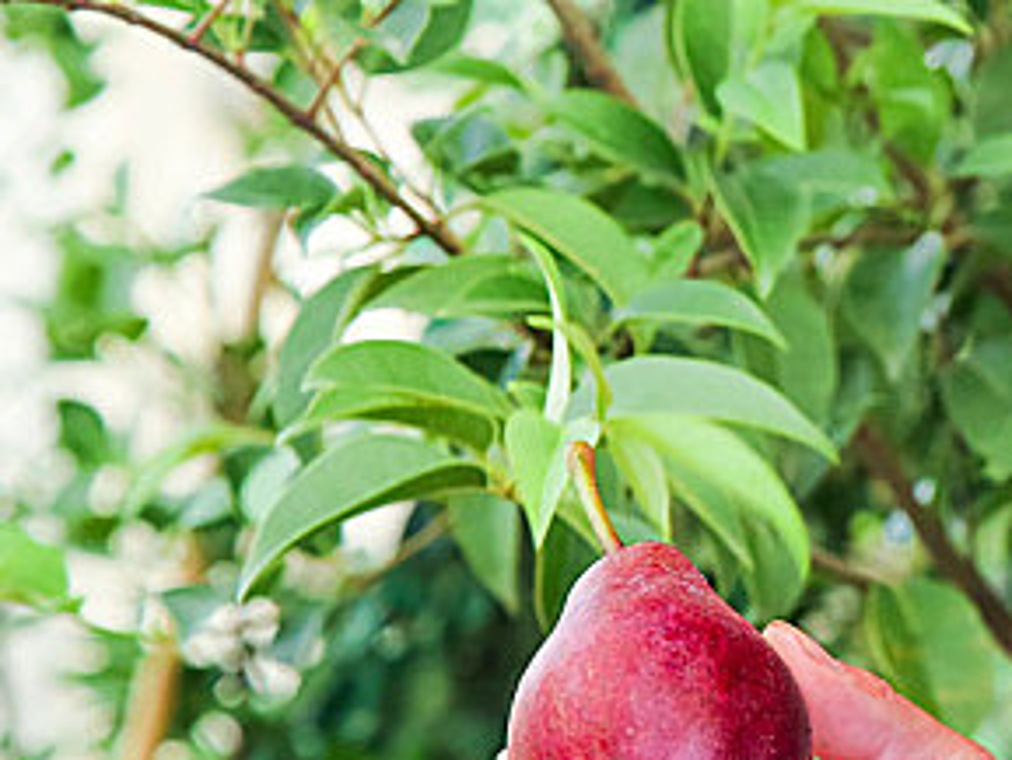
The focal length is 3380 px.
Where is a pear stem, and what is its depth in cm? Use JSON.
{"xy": [593, 495], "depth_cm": 73.2}
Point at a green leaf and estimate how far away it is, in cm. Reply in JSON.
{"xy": [351, 492], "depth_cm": 80.1}
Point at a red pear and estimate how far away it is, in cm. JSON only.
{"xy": [656, 726], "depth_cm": 72.4}
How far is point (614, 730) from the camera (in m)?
0.724
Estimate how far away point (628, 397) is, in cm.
77.6
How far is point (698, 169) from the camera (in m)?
0.876
